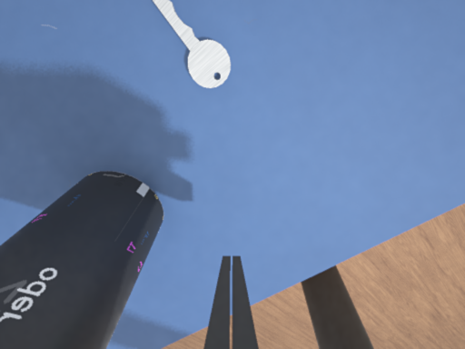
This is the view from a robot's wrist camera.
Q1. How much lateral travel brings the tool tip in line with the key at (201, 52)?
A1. Left: 1.5 cm

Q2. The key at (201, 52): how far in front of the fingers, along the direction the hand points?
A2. Approx. 4.0 cm

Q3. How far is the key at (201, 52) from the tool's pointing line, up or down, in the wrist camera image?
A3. Up: 10.9 cm

